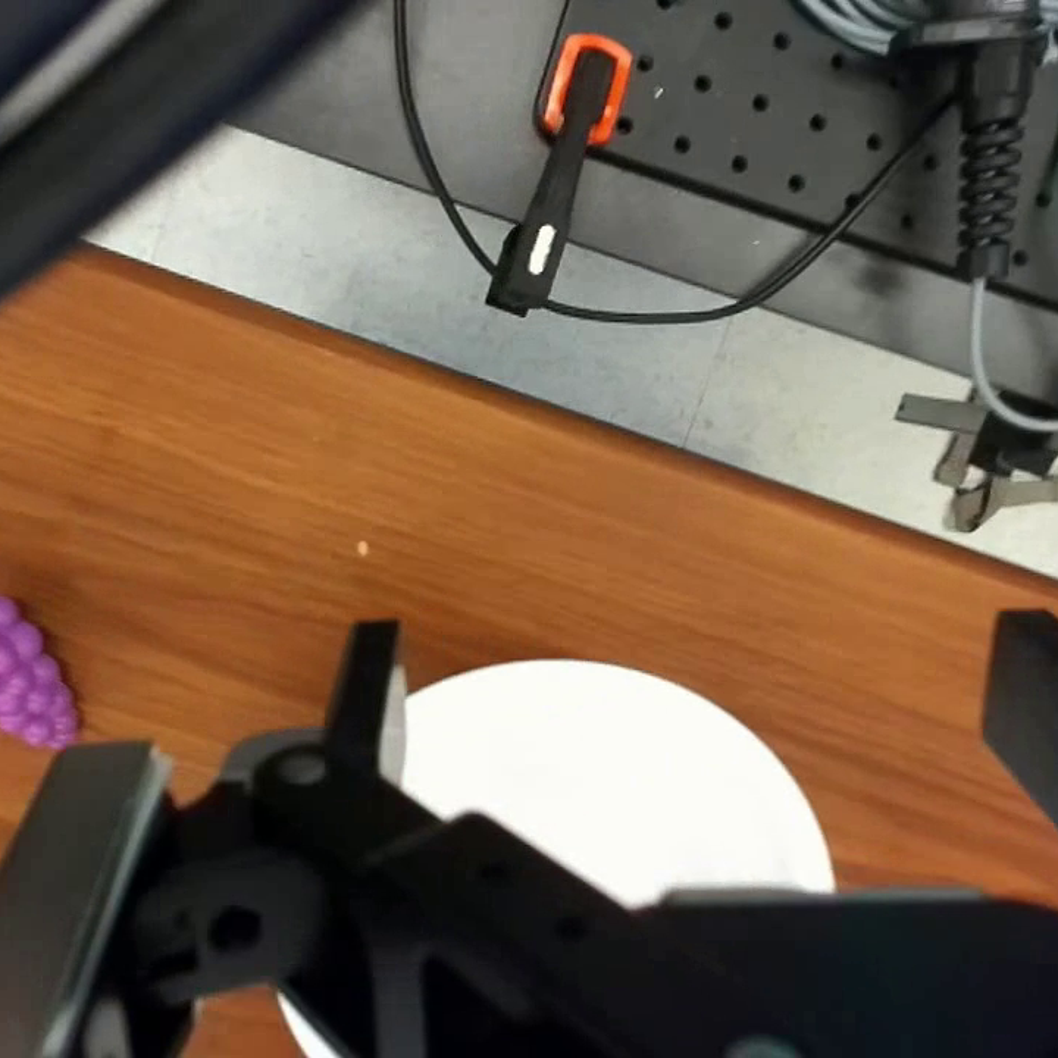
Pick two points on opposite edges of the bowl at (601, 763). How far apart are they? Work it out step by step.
Real span ≈ 16.5 cm
Edge pixels: (426, 686), (834, 881)
Span in pixels = sqrt((834 - 426)^2 + (881 - 686)^2) = 452 px
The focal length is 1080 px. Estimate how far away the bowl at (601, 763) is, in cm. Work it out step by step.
Distance from the camera = focal length * real span / span in pixels = 1080 * 16.5 / 452 = 39.4 cm
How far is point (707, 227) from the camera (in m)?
0.449
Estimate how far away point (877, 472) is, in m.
1.238
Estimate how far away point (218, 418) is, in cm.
42.0
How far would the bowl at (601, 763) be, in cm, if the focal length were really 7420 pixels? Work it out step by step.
Distance from the camera = focal length * real span / span in pixels = 7420 * 16.5 / 452 = 270.9 cm
